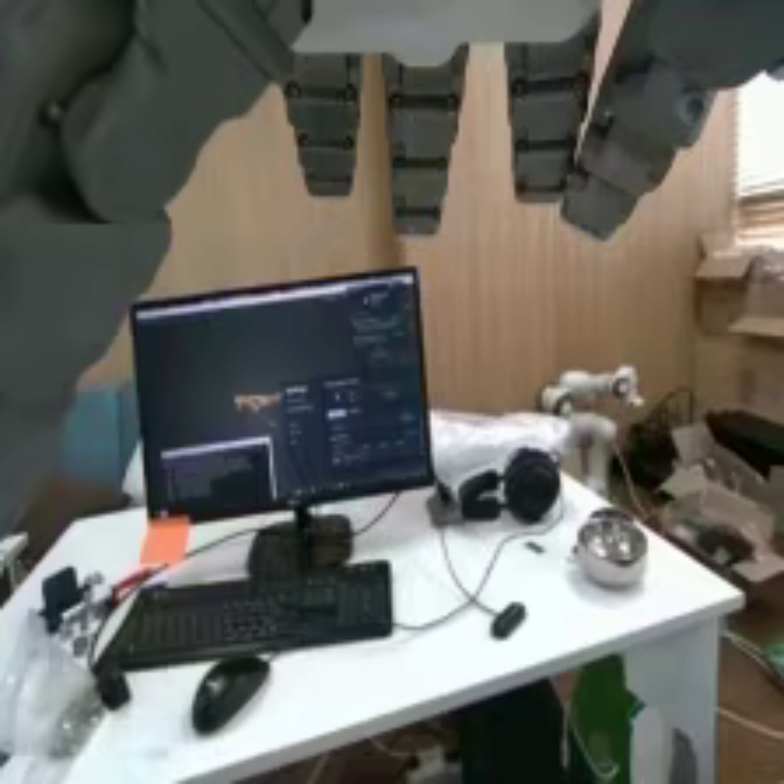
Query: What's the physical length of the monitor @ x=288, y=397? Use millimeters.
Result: 535
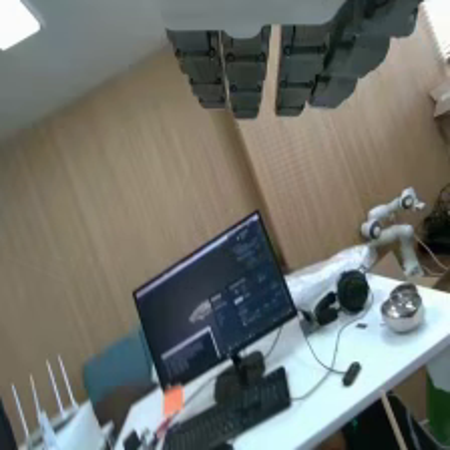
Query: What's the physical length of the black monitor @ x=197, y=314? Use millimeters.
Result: 532
